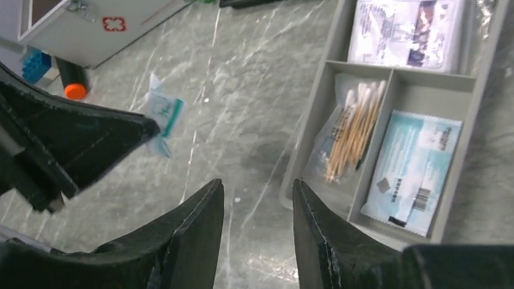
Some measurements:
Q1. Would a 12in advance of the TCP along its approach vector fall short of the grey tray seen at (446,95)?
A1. No

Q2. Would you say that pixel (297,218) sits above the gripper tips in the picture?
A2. No

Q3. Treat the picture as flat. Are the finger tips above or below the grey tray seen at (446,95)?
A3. Below

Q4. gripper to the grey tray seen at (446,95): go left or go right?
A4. Right

